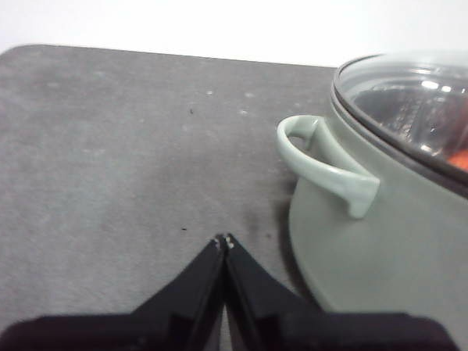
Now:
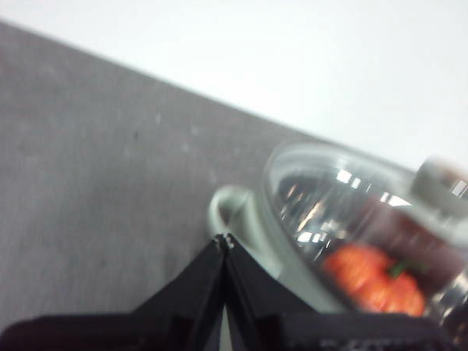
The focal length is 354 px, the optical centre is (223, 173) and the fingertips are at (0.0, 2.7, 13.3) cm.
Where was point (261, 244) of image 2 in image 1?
[349, 159]
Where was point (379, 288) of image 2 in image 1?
out of view
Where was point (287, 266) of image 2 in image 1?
[387, 176]
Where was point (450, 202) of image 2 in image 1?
out of view
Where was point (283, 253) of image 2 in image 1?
[379, 162]
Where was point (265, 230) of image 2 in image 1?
[349, 143]
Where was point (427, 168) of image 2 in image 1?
out of view
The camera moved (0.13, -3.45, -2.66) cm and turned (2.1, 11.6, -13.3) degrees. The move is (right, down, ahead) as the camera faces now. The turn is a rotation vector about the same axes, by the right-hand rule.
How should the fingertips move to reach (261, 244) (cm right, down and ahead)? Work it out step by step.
Same point in image 1: (349, 159)
Lens distortion: small
Without the rotation = (349, 159) rotated by (-2.1, -11.6, 13.3) degrees = (272, 192)
Shift in y = 192 - 244 = -52 px
Pixels from centre = 192 - 173 = 19 px
Depth = (focal length * move down - pixels from centre * move ahead) / shift = (354 * (-3.45) - 19 * (-2.66)) / (-52) = (-1221.3 - (-50.54)) / (-52) = -1170.76 / (-52) = 22.5 cm
Right of the camera = (x - centre x) * depth / focal length = (261 - 223) * 22.5 / 354 = 2.4 cm
Down from the camera = (y - centre y) * depth / focal length = (244 - 173) * 22.5 / 354 = 4.5 cm
Offset = (right, down, depth) - fingertips = (2.4, 4.5, 22.5) - (0.0, 2.7, 13.3) = (2.4, 1.8, 9.2) cm
Between the fingers? no
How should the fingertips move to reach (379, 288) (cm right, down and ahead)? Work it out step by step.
Same point in image 1: out of view, so can't triangulate
Depth ~ 28.1 cm
Right of the camera ~ 12.2 cm
Down from the camera ~ 9.1 cm
Offset = (right, down, depth) - fingertips = (12.2, 9.1, 28.1) - (0.0, 2.7, 13.3) = (12.2, 6.4, 14.8) cm
Between the fingers? no
